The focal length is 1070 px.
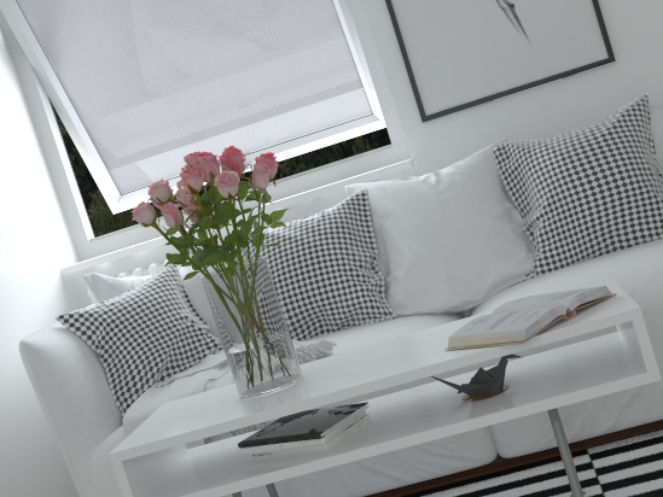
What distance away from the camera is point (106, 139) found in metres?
4.54

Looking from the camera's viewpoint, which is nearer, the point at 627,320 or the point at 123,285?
the point at 627,320

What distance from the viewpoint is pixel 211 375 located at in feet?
10.6

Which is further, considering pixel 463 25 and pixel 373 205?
pixel 463 25

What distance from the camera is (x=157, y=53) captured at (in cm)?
433

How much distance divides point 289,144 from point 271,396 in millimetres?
2232

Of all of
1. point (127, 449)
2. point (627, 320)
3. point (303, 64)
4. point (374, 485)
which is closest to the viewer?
point (627, 320)

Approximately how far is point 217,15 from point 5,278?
1.36 m

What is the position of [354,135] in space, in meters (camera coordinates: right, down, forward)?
(0.10, -0.48, 4.55)

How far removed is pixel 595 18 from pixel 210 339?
1.79 meters

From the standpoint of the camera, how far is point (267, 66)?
438 centimetres

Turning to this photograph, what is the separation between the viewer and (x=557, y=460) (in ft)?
9.94

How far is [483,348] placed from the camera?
7.54 ft

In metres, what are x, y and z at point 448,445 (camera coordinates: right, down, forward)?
(0.33, 0.56, 3.02)

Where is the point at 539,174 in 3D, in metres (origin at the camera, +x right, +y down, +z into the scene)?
(0.67, -0.24, 3.48)

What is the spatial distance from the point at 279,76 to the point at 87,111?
82 centimetres

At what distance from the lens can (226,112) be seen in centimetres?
450

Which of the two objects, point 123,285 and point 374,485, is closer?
point 374,485

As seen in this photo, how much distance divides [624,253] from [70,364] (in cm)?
171

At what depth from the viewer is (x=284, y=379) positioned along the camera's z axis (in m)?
2.53

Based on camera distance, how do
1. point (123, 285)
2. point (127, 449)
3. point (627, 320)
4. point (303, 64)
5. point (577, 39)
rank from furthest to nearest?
point (303, 64)
point (577, 39)
point (123, 285)
point (127, 449)
point (627, 320)

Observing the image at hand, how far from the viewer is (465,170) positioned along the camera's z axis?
11.8ft

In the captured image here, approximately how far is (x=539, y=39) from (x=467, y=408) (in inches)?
75.7
